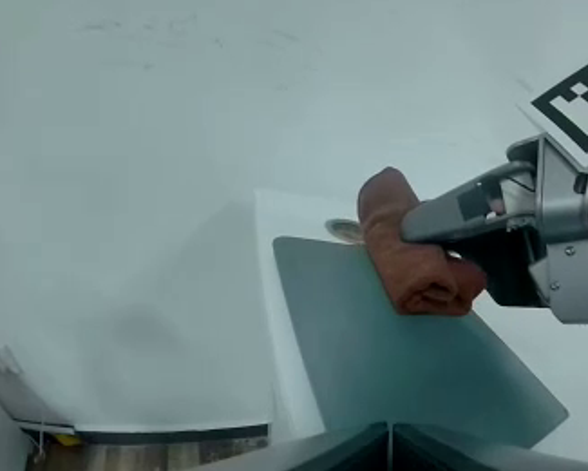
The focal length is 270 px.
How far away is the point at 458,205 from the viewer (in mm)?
156

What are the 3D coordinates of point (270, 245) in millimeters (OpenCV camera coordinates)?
(-21, 9, 258)

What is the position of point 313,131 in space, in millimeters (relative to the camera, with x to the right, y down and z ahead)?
(24, -153, 409)

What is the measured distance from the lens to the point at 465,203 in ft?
0.497

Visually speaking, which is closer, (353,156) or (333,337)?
(333,337)

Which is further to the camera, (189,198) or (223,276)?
(223,276)

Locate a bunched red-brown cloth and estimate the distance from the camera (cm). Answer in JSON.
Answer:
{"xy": [420, 270], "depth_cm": 18.1}

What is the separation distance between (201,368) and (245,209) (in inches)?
15.00

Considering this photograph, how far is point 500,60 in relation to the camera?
363mm

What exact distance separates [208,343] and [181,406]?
0.842 feet

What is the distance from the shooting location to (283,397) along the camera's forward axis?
12.3cm

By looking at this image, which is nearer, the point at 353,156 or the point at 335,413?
the point at 335,413

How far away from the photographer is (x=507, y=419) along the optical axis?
0.098m

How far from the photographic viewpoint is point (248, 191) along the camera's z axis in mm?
437

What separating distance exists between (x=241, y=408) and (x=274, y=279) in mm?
648

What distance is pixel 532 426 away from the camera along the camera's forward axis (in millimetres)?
91

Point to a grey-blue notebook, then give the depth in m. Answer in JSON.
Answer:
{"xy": [389, 354], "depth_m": 0.140}

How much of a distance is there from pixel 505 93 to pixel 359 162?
308 mm

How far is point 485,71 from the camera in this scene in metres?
0.372
